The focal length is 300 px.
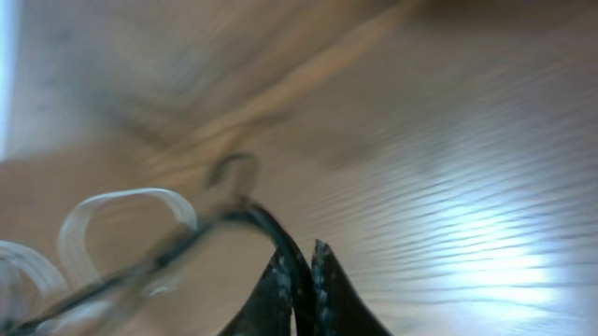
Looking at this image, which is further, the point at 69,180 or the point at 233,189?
the point at 69,180

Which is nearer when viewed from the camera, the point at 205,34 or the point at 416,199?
the point at 416,199

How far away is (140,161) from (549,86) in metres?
0.400

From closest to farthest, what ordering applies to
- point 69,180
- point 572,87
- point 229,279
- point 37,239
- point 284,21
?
point 572,87 < point 284,21 < point 229,279 < point 69,180 < point 37,239

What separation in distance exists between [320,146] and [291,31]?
0.266 feet

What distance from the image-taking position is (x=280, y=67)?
8.59 inches

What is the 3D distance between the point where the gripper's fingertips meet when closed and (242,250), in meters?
0.238

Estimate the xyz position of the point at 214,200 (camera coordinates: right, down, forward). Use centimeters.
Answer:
(-8.6, 3.5, 31.9)

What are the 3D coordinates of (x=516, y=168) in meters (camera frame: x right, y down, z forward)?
(0.114, 0.001, 0.156)

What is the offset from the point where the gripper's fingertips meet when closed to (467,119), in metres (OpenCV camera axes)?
(0.092, -0.060, 0.067)

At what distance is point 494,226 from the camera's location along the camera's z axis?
17.1 cm

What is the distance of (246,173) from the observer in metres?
0.277

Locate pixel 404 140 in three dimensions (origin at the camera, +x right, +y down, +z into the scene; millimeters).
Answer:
(66, -16, 185)

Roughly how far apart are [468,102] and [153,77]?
28.6cm

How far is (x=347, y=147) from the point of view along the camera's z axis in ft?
0.685

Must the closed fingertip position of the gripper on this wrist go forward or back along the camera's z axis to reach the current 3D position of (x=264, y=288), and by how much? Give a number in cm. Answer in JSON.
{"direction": "back", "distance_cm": 2.5}

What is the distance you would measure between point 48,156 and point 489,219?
0.739 m

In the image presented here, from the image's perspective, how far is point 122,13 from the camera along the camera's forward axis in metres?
0.304

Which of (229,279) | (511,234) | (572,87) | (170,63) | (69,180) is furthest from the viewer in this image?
(69,180)

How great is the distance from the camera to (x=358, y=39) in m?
0.180

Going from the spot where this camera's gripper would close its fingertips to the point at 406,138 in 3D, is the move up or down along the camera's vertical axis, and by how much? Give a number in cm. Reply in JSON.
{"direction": "up", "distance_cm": 5.2}

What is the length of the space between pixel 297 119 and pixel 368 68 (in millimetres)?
65

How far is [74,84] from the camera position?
42.0 cm

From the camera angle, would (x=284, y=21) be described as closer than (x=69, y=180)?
Yes

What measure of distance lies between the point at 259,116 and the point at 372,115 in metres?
0.095

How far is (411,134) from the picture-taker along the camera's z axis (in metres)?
0.181

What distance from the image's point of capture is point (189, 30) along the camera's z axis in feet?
0.848
